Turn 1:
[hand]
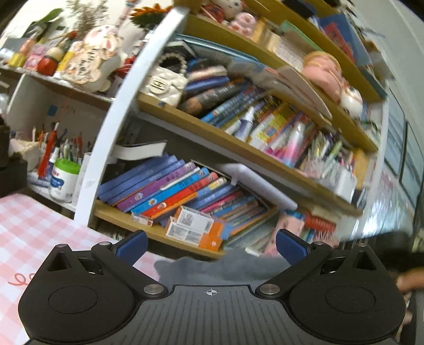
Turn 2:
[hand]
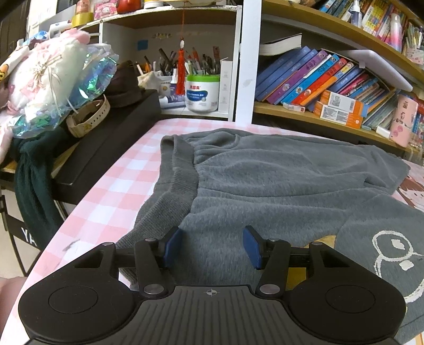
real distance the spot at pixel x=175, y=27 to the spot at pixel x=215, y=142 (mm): 597
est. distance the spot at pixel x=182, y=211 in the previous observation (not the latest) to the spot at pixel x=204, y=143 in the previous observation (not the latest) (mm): 214
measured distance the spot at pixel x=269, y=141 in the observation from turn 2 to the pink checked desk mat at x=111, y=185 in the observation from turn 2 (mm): 258
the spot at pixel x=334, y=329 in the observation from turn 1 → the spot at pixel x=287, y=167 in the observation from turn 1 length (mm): 524
